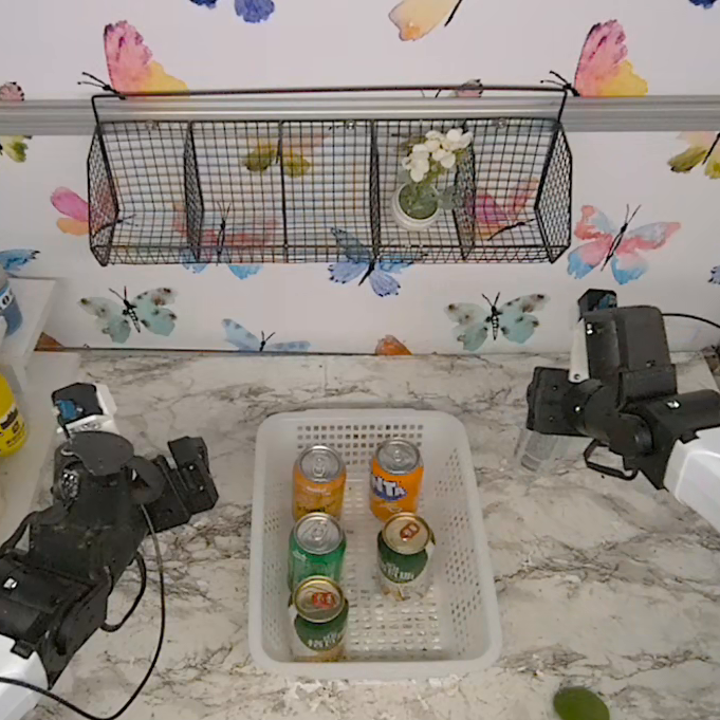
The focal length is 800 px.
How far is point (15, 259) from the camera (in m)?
1.14
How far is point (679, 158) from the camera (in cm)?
102.6
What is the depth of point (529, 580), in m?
0.99
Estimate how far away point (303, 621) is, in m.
0.83
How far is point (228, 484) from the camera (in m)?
1.08
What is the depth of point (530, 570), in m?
1.00
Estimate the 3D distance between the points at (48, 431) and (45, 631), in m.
0.65
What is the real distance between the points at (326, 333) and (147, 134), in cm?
40.5
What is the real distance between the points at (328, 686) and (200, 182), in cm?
63.3
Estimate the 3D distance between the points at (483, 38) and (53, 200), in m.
0.58
